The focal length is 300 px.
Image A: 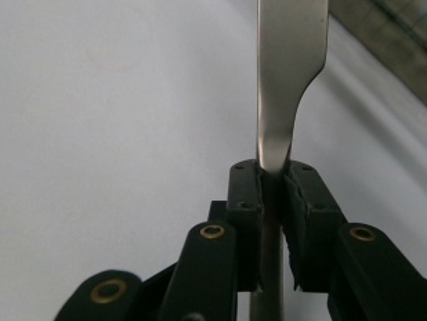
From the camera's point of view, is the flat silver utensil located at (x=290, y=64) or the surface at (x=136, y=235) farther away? the surface at (x=136, y=235)
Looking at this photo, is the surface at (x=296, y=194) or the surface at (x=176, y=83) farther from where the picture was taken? the surface at (x=176, y=83)
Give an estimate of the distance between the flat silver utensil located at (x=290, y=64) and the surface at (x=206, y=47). ~0.093 m
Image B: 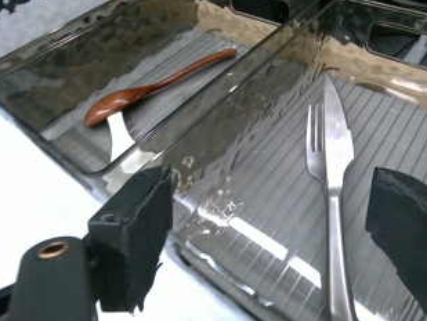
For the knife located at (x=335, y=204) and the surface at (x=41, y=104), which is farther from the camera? the surface at (x=41, y=104)
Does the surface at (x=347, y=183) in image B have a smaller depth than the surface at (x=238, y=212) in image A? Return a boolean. false
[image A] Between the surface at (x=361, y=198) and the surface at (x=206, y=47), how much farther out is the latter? ~0.023 m
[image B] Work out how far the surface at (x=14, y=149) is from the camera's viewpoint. ~0.308 m
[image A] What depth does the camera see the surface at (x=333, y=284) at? ~0.067 m
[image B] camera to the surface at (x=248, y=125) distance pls ~0.249 m
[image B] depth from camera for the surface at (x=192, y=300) ~0.193 m
